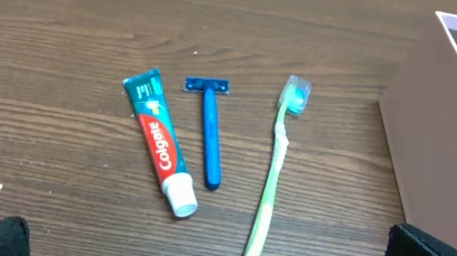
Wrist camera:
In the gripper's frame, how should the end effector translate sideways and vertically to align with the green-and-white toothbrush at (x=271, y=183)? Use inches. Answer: 1.8 right; 3.8 down
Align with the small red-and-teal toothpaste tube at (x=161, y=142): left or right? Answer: left
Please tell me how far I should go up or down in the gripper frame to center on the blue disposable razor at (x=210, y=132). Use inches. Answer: 2.9 down
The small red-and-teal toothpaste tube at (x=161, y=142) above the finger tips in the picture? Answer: yes
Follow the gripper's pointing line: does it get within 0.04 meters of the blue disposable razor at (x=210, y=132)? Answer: no
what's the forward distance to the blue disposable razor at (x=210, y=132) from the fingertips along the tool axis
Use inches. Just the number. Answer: 7.2
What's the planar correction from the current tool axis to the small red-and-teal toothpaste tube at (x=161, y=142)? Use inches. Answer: 1.4 left; 2.6 down
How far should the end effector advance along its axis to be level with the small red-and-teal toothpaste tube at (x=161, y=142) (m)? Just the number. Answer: 0.154
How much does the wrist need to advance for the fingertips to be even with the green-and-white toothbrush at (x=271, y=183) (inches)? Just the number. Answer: 5.7
